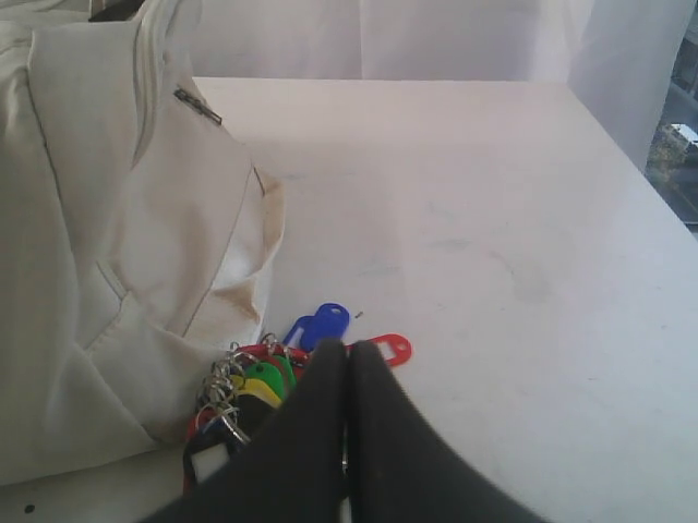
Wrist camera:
Give the depth of the spot at pixel (507,222) relative to the camera. In metres, please. Leave out the unit.
0.441
Give the depth of the spot at pixel (457,442) relative to the camera. In metres, please. Leave out the unit.
0.281
Give the depth of the spot at pixel (666,469) relative to the camera. In metres, please. Leave out the unit.
0.269
Give the depth of the spot at pixel (250,427) relative to the camera. In metres, please. Leave out the unit.
0.243
Give the depth of the spot at pixel (564,304) relative to the camera. In metres, please. Leave out the unit.
0.363
